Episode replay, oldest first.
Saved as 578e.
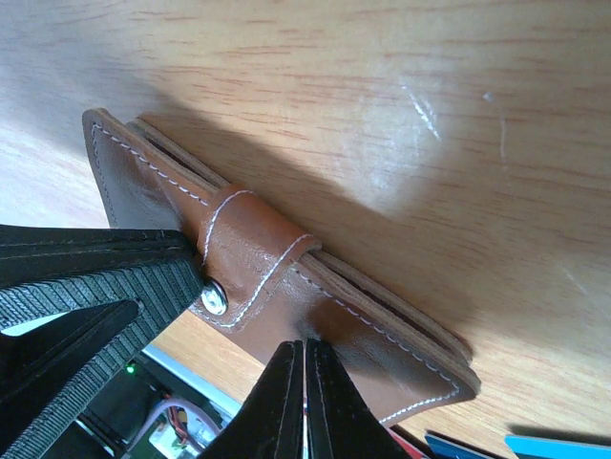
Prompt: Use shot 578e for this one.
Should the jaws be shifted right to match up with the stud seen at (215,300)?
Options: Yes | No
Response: No

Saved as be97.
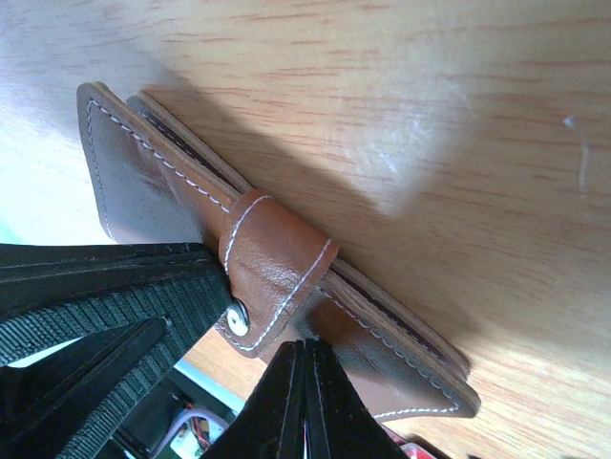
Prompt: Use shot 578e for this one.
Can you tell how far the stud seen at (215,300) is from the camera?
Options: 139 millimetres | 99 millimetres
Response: 99 millimetres

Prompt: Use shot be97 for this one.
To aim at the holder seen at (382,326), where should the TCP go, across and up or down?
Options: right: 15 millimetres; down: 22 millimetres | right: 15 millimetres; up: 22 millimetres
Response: right: 15 millimetres; up: 22 millimetres

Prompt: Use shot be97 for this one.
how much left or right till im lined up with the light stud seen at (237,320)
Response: left: 17 millimetres

